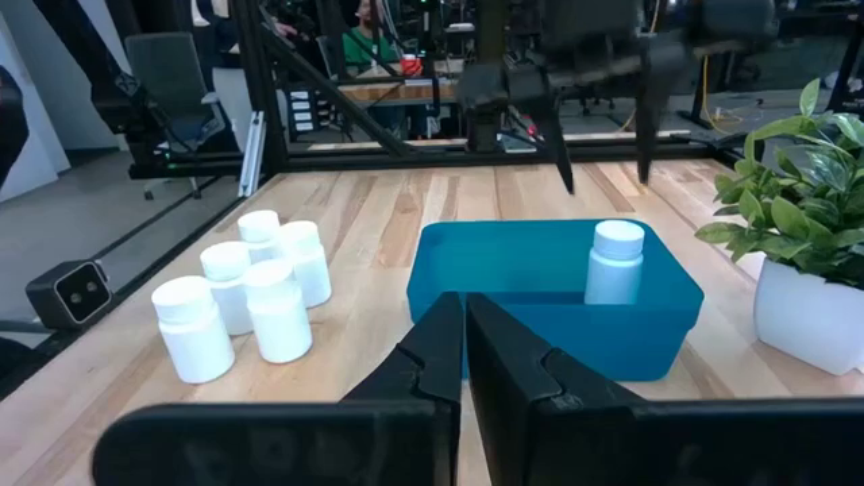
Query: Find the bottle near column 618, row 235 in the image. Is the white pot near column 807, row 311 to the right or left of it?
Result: right
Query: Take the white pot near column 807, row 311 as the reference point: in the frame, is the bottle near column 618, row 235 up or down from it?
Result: up
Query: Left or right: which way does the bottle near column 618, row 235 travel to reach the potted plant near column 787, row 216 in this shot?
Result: right
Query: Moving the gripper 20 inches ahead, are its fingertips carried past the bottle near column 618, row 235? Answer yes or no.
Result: yes
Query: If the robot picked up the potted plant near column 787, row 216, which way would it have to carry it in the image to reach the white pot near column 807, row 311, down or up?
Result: down
